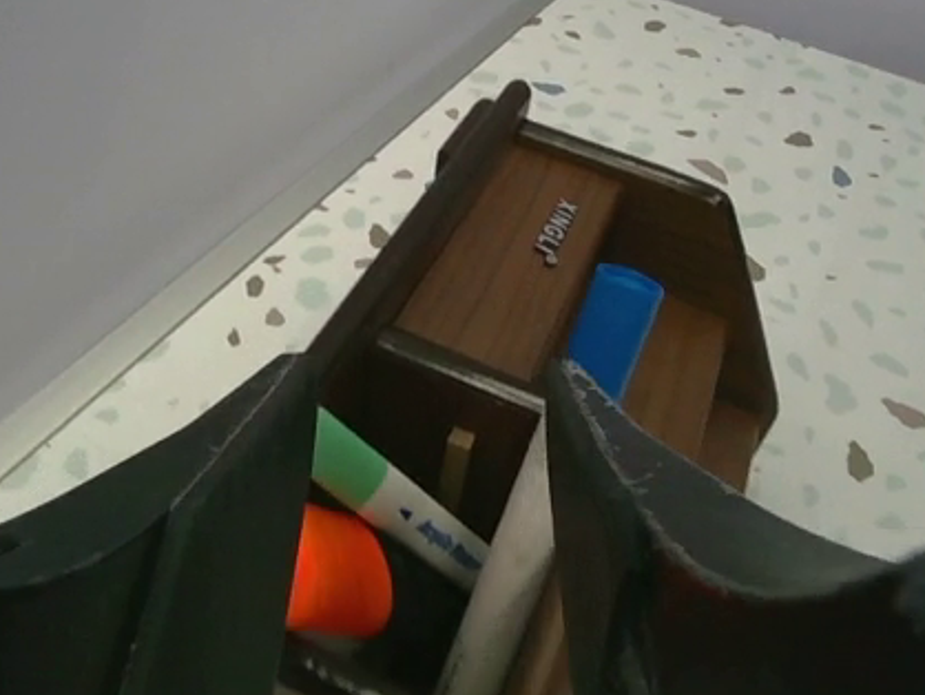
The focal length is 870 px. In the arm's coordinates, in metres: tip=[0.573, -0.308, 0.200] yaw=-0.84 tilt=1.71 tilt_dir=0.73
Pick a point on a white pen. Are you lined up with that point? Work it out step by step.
White pen: pixel (507, 585)
Going straight down, the gripper lands at: (428, 594)
Offset right in the image ≈ 0.017 m
Offset up in the image ≈ -0.007 m
Image right, in the arm's axes = (cos(yaw), sin(yaw)) = (cos(-0.84), sin(-0.84)) = (0.667, -0.745)
Image up, in the arm's axes = (-sin(yaw), cos(yaw)) = (0.745, 0.667)
Move = offset right × image right + offset up × image up = 0.017 × (0.667, -0.745) + (-0.007) × (0.745, 0.667) = (0.006, -0.017) m
Goal = tip + move = (0.573, -0.308) + (0.006, -0.017) = (0.579, -0.325) m
Distance to move = √(0.006² + (-0.017)²) = 0.018 m
Lined up (within 0.02 m)? 0.018 < 0.02, so yes
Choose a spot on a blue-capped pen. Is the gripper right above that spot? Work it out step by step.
Blue-capped pen: pixel (611, 328)
Going straight down, the gripper lands at: (428, 594)
Offset right in the image ≈ 0.037 m
Offset up in the image ≈ 0.028 m
Image right, in the arm's axes = (cos(yaw), sin(yaw)) = (cos(-0.84), sin(-0.84)) = (0.667, -0.745)
Image up, in the arm's axes = (-sin(yaw), cos(yaw)) = (0.745, 0.667)
Move = offset right × image right + offset up × image up = 0.037 × (0.667, -0.745) + 0.028 × (0.745, 0.667) = (0.046, -0.009) m
Goal = tip + move = (0.573, -0.308) + (0.046, -0.009) = (0.619, -0.317) m
Distance to move = √(0.046² + (-0.009)²) = 0.047 m
Lined up (within 0.02 m)? 0.047 ≥ 0.02, so no
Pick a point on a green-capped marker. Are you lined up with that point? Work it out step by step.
Green-capped marker: pixel (399, 501)
Going straight down, the gripper lands at: (428, 594)
Offset right in the image ≈ -0.007 m
Offset up in the image ≈ 0.010 m
Image right, in the arm's axes = (cos(yaw), sin(yaw)) = (cos(-0.84), sin(-0.84)) = (0.667, -0.745)
Image up, in the arm's axes = (-sin(yaw), cos(yaw)) = (0.745, 0.667)
Move = offset right × image right + offset up × image up = -0.007 × (0.667, -0.745) + 0.010 × (0.745, 0.667) = (0.003, 0.012) m
Goal = tip + move = (0.573, -0.308) + (0.003, 0.012) = (0.576, -0.296) m
Distance to move = √(0.003² + 0.012²) = 0.012 m
Lined up (within 0.02 m)? 0.012 < 0.02, so yes
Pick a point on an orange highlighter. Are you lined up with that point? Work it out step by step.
Orange highlighter: pixel (341, 572)
Going straight down, the gripper lands at: (428, 594)
Offset right in the image ≈ -0.016 m
Offset up in the image ≈ -0.011 m (measured parallel to the ground, though from here the point appears above the landing spot)
Image right, in the arm's axes = (cos(yaw), sin(yaw)) = (cos(-0.84), sin(-0.84)) = (0.667, -0.745)
Image up, in the arm's axes = (-sin(yaw), cos(yaw)) = (0.745, 0.667)
Move = offset right × image right + offset up × image up = -0.016 × (0.667, -0.745) + (-0.011) × (0.745, 0.667) = (-0.019, 0.005) m
Goal = tip + move = (0.573, -0.308) + (-0.019, 0.005) = (0.554, -0.303) m
Distance to move = √((-0.019)² + 0.005²) = 0.01965 m
Lined up (within 0.02 m)? 0.01965 < 0.02, so yes
